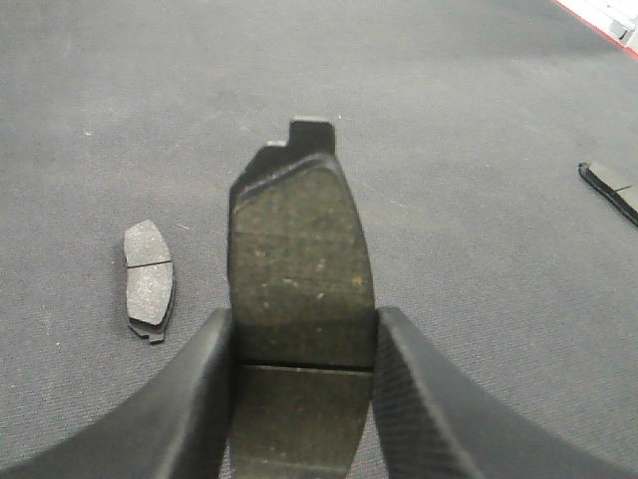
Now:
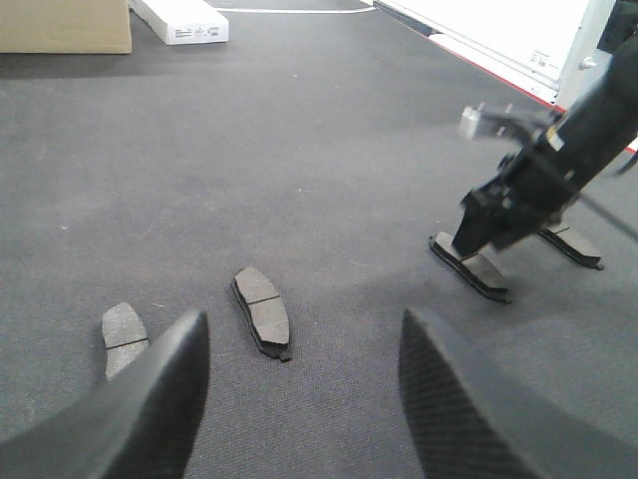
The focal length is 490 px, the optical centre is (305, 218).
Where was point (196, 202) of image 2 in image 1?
[228, 119]
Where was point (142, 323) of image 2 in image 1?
[165, 245]
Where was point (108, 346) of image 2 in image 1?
[129, 265]
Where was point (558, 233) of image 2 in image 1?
[619, 190]
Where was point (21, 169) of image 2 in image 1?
[45, 65]
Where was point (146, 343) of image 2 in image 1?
[169, 266]
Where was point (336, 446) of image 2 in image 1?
hidden
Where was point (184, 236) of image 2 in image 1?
[214, 155]
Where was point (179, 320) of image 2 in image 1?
on the gripper
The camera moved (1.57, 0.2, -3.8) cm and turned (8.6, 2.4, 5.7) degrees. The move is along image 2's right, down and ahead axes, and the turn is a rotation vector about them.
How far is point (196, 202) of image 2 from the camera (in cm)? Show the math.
In image 1: (228, 119)
Lens distortion: small
Corrected for the turn = (228, 119) rotated by (-8.6, -2.4, -5.7) degrees = (203, 202)
Shift in x = 203 - 196 = 7 px, too small to triangulate
Depth by eye ≈ 59.3 cm
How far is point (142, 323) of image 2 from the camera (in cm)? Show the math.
In image 1: (165, 245)
Lens distortion: small
Corrected for the turn = (165, 245) rotated by (-8.6, -2.4, -5.7) degrees = (146, 336)
Shift in y = 336 - 323 = 13 px
Pixels from centre = 336 - 218 = 118 px
Depth = (focal length · move down - pixels from centre · move ahead) / shift = (490 · 0.2 - 118 · (-3.8)) / 13 = (98 - (-448.4)) / 13 = 546.4 / 13 = 42.0 cm
